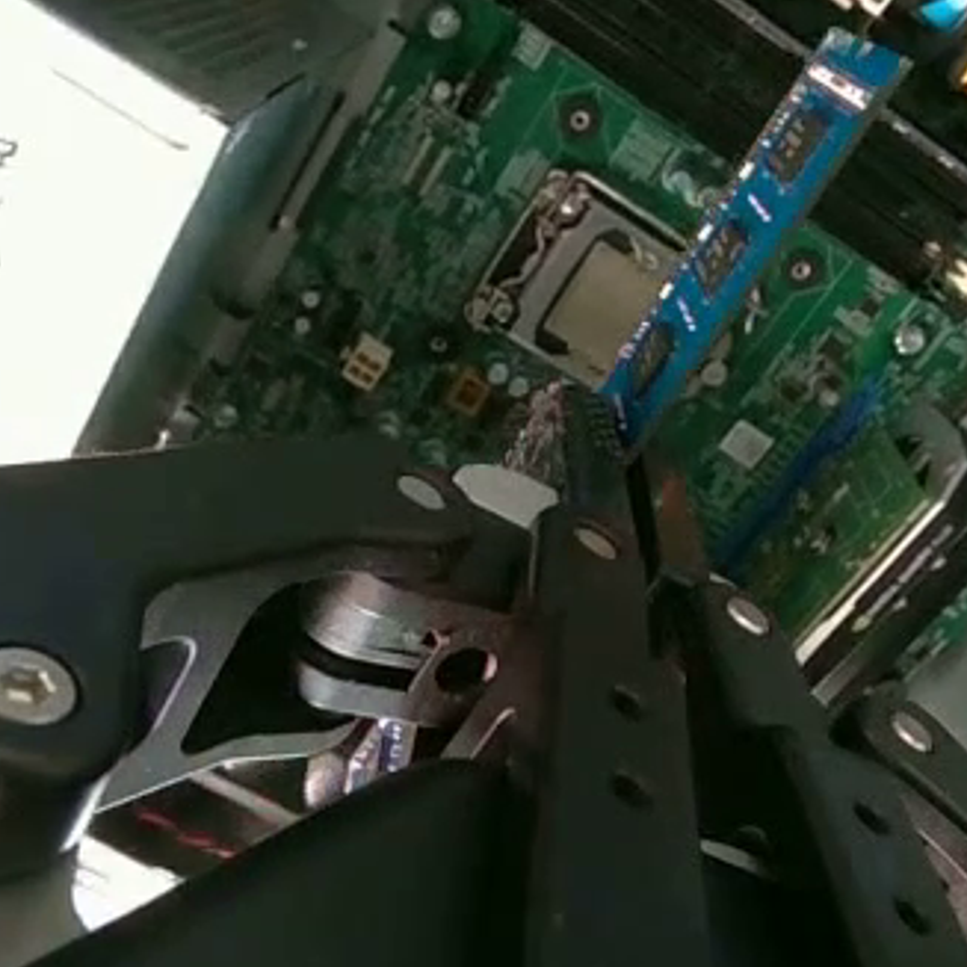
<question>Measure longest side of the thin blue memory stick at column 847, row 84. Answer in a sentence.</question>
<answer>The physical length of the thin blue memory stick at column 847, row 84 comes to roughly 5.6 cm.</answer>
